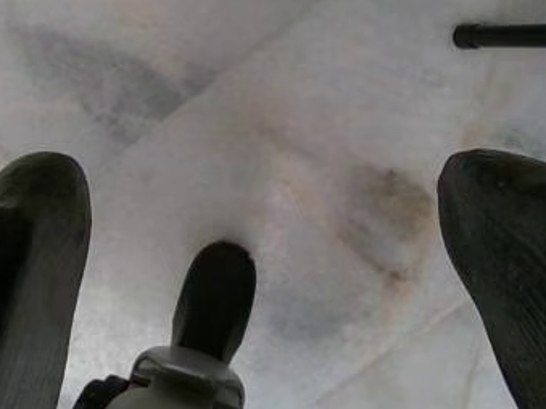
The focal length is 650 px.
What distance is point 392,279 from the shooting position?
67.2cm

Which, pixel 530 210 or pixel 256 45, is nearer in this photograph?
pixel 530 210

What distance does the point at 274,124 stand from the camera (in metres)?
0.656

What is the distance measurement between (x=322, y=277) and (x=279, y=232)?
0.061 meters

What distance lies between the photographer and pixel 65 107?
64.4 centimetres

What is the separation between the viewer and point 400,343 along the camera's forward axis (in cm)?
67.7

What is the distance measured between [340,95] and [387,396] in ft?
0.982

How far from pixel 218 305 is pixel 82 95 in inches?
9.84

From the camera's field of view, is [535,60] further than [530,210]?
Yes

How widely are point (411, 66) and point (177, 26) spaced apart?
237 millimetres

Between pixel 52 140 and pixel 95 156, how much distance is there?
0.049m

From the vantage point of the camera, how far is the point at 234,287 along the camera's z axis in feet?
2.122

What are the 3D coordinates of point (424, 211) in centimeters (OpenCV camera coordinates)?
(14.6, 0.6, 66.9)

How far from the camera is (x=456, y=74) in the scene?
662 millimetres

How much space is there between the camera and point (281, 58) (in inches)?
25.63

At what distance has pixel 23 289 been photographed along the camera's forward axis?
0.208ft

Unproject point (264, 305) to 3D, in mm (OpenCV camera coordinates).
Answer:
(-10, 100, 669)

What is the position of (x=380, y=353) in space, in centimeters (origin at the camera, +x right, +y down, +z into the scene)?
(10.3, 14.5, 67.7)

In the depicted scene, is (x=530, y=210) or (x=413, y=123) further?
(x=413, y=123)

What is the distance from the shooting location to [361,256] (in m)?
0.669

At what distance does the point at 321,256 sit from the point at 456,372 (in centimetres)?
17.0
